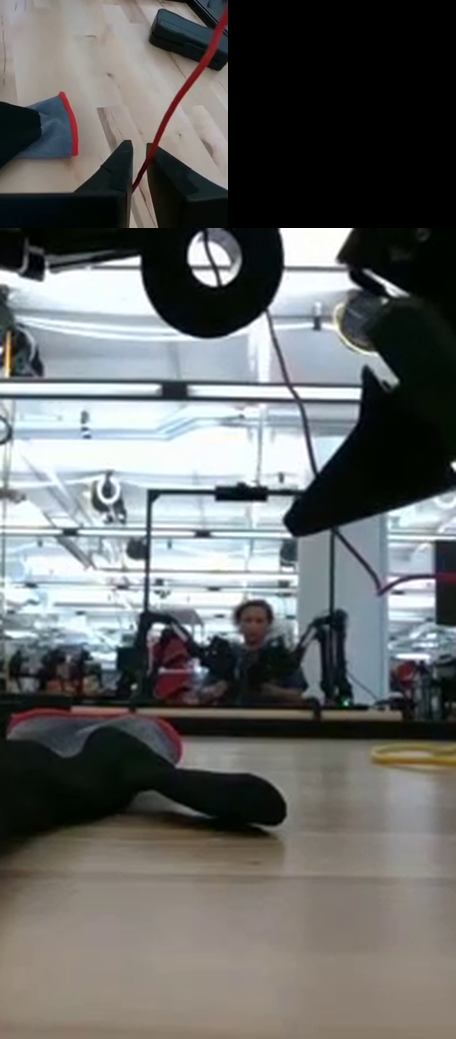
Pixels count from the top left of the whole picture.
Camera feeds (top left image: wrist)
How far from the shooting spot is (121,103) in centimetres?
28.0

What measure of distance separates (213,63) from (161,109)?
0.177 meters

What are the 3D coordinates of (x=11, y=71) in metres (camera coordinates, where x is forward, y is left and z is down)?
(0.266, 0.131, -0.055)

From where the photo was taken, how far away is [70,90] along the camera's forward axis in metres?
0.272

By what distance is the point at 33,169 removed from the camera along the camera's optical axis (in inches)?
7.90

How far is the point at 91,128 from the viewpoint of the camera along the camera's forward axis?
24.5 cm

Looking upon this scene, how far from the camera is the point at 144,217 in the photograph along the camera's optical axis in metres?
0.199

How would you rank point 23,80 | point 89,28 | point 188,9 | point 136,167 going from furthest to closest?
point 188,9 > point 89,28 > point 23,80 > point 136,167

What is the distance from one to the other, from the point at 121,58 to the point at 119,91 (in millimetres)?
77

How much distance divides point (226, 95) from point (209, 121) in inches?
3.48

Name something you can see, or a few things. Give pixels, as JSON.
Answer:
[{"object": "red cord", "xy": [180, 94]}]

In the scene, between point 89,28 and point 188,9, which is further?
point 188,9

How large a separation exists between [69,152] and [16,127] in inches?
2.29

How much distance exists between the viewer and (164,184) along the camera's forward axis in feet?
0.244

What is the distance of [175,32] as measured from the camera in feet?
1.195

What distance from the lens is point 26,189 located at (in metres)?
0.189

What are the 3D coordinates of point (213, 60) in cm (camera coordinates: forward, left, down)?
(38.1, -18.9, -10.0)

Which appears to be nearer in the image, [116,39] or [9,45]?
[9,45]
